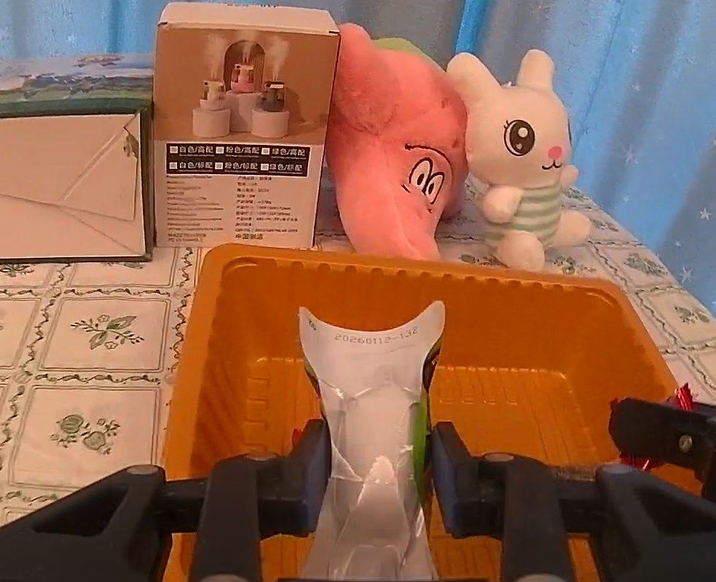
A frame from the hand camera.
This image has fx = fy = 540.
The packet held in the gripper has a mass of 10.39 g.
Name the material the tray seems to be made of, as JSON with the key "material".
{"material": "plastic"}
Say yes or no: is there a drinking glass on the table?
No, there isn't one.
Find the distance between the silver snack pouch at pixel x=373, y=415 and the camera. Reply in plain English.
Estimated at 6.0 inches.
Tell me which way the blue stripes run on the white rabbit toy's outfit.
The stripes are green and white, running horizontally.
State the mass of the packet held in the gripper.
10.39 g
